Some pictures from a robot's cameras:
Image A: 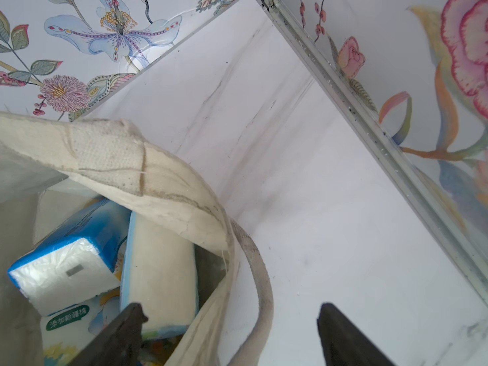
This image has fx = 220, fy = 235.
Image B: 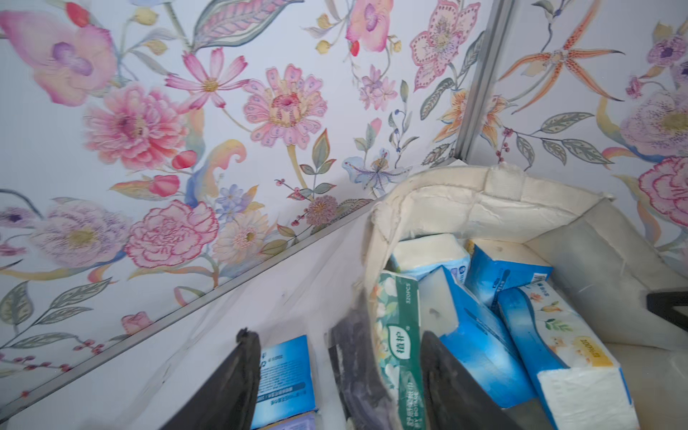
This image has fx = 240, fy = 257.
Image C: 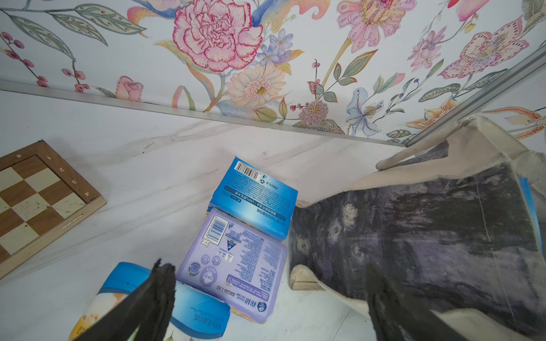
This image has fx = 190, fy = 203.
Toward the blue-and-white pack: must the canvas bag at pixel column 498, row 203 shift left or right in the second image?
Left.
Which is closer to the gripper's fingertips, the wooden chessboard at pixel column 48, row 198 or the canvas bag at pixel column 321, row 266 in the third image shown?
The canvas bag.
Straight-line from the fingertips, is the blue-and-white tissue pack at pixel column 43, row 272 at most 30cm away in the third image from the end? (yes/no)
Yes.
